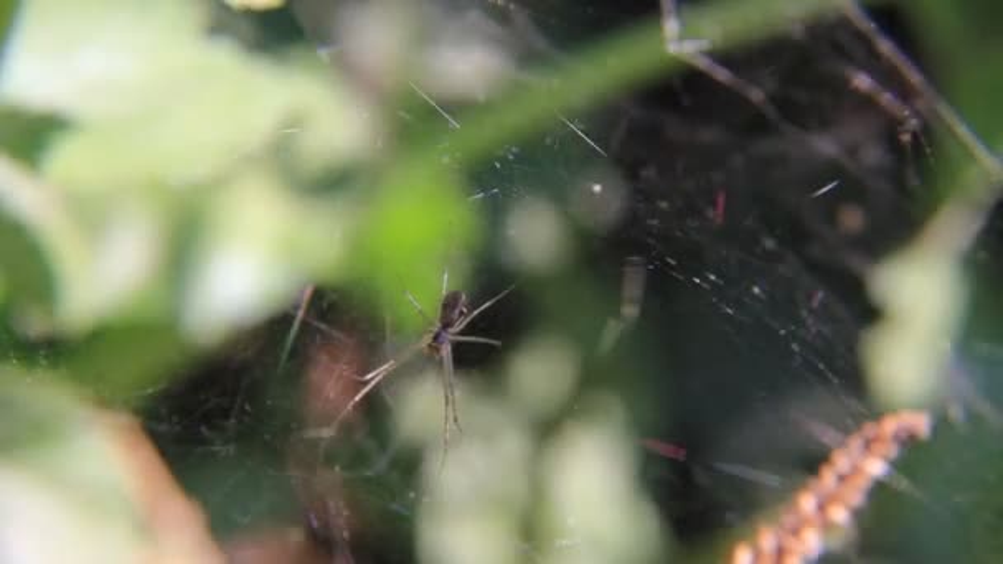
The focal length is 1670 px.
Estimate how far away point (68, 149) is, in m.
0.118
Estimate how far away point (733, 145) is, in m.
0.145
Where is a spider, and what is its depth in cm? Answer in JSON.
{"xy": [433, 347], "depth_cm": 12.8}
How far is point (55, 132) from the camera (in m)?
0.117
